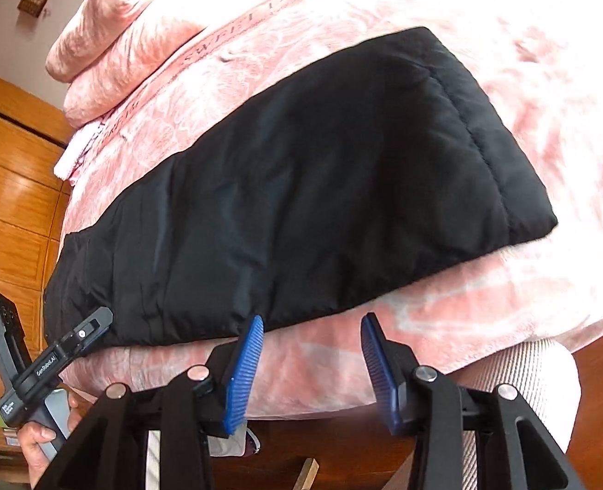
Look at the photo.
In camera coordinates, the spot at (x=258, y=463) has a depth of 63.2 centimetres.
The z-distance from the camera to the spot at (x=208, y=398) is 7.0 centimetres.
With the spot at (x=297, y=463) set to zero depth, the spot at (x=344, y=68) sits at -40.5 centimetres.
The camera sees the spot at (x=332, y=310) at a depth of 15.0 centimetres.
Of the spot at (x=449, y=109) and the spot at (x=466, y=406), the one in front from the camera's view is the spot at (x=466, y=406).
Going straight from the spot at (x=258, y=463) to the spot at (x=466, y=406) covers 83.6 centimetres.
